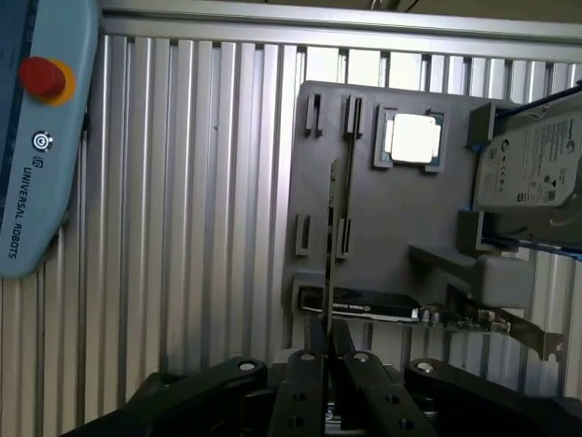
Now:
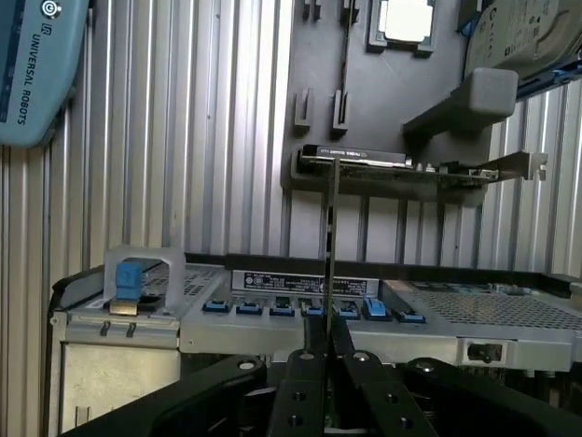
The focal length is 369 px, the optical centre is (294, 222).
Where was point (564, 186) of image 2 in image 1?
[578, 302]
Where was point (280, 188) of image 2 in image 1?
[281, 306]
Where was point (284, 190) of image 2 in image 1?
[285, 310]
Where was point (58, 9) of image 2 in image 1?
[49, 141]
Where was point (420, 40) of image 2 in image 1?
[427, 161]
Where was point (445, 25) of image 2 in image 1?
[453, 141]
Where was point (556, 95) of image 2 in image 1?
hidden
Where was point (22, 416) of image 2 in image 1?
out of view
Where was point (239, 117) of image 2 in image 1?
[238, 235]
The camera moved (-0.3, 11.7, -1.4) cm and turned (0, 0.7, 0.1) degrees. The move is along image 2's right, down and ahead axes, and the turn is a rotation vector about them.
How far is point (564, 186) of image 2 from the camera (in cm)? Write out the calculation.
Match in image 1: (578, 302)
Lens distortion: small
Without the rotation = (578, 302) rotated by (0, -0.7, -0.1) degrees = (571, 301)
Disparity in y = 301 - 186 = 115 px
Pixels from centre = 301 - 222 = 79 px
Depth = (focal length × move down - pixels from centre × move ahead) / disparity = (369 × 11.7 - 79 × (-1.4)) / 115 = (4317.3 - (-110.6)) / 115 = 4427.9 / 115 = 38.5 cm
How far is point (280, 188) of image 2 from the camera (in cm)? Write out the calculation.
Match in image 1: (281, 306)
Lens distortion: small
Without the rotation = (281, 306) rotated by (0, -0.7, -0.1) degrees = (277, 306)
Disparity in y = 306 - 188 = 118 px
Pixels from centre = 306 - 222 = 84 px
Depth = (focal length × move down - pixels from centre × move ahead) / disparity = (369 × 11.7 - 84 × (-1.4)) / 118 = (4317.3 - (-117.6)) / 118 = 4434.9 / 118 = 37.6 cm
